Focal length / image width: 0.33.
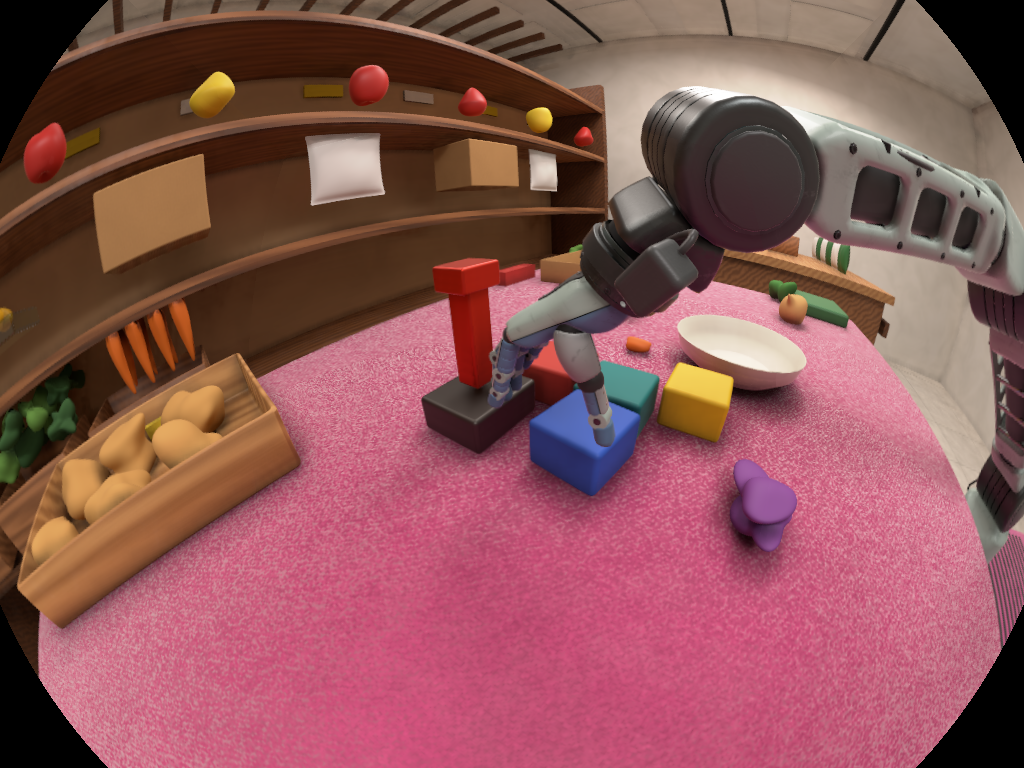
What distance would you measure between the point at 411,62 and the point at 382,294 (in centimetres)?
146.0

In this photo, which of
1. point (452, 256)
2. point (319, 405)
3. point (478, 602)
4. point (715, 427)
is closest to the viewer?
point (478, 602)

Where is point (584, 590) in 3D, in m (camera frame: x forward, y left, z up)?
(0.235, -0.059, -0.169)

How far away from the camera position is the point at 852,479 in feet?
0.883

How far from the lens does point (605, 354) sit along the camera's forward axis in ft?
2.019

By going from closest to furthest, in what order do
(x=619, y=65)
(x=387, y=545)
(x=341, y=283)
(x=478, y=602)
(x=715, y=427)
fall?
(x=478, y=602), (x=387, y=545), (x=715, y=427), (x=341, y=283), (x=619, y=65)

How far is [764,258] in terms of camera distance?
5.251 ft

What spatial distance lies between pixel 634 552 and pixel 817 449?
33.6 centimetres

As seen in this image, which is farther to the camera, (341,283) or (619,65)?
(619,65)

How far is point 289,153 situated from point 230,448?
1.643 m

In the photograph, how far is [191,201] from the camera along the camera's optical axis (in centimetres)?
57.1

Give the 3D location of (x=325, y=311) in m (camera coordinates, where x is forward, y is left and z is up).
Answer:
(1.678, 1.060, 0.412)

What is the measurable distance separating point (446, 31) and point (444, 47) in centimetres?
227.3

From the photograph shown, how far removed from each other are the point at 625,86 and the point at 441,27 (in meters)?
2.309

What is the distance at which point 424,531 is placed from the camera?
29.6 centimetres

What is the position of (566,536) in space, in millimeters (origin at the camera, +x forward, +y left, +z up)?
(286, -50, -141)

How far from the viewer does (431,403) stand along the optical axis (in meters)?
0.407

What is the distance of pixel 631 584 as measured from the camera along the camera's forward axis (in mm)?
234

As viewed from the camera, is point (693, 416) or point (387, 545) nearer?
point (387, 545)

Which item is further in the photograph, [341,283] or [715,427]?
[341,283]

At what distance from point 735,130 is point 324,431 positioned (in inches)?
21.15

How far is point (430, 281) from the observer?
2.234 m

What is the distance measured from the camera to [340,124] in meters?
0.910
